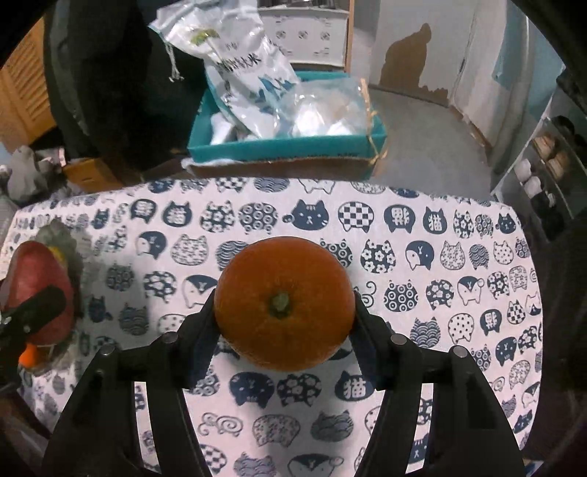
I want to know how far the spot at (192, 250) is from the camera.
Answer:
9 inches
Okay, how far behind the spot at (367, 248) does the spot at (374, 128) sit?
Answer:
4 inches
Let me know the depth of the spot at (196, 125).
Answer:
14 inches
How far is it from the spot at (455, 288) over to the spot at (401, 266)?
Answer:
3 inches
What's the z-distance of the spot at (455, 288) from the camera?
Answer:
8 inches
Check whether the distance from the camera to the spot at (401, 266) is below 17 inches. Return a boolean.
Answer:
true
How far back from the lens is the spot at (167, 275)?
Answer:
9 inches
